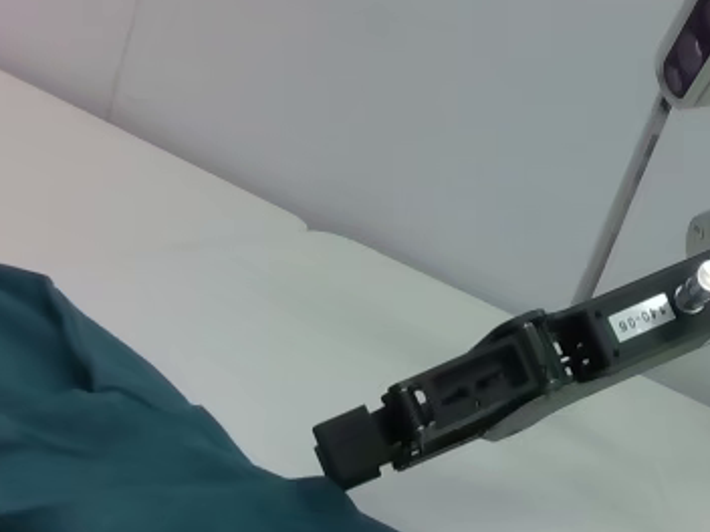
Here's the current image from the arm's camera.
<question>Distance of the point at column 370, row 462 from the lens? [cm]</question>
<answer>It's roughly 39.7 centimetres from the lens.</answer>
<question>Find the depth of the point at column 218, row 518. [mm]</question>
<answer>About 397 millimetres from the camera.</answer>
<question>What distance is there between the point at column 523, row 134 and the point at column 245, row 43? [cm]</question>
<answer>It's about 21.2 centimetres.</answer>
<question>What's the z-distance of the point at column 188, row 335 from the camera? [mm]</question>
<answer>568 millimetres or so.</answer>
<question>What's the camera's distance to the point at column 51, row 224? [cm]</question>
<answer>Estimated at 65.8 centimetres.</answer>
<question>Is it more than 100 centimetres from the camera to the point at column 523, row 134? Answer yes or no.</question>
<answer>No.</answer>
